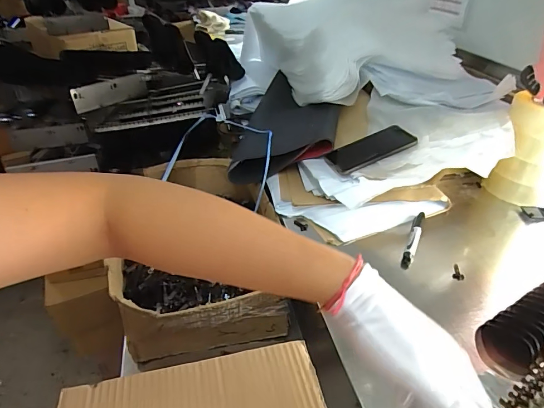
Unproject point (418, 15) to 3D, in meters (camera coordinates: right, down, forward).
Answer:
(0.372, -0.480, 0.974)

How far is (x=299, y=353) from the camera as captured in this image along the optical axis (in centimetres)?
42.8

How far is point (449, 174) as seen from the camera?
2.677 ft

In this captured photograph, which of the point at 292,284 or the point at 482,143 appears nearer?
the point at 292,284

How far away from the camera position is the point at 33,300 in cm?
170.0

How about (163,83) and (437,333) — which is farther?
(163,83)

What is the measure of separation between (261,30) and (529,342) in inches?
36.59

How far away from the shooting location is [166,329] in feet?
1.90

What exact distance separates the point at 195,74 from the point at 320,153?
559mm

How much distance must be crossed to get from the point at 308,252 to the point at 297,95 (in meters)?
0.79

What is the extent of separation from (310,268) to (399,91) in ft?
2.12

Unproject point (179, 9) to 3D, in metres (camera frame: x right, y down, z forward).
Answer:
(-0.590, -1.245, 2.412)

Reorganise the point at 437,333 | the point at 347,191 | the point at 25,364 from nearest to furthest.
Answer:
1. the point at 437,333
2. the point at 347,191
3. the point at 25,364

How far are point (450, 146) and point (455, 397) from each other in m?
0.50

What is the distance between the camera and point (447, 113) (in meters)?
0.73

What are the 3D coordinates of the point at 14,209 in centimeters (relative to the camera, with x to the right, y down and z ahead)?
(-16.0, 0.3, 23.2)

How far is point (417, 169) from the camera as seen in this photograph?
647 mm

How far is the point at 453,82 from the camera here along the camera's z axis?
87.4 cm

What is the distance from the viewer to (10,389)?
1355mm

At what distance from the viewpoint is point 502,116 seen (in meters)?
0.68

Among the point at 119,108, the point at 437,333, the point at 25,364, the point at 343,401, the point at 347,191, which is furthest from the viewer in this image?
the point at 25,364

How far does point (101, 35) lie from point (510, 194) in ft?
4.60

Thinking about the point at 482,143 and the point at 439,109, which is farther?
the point at 439,109
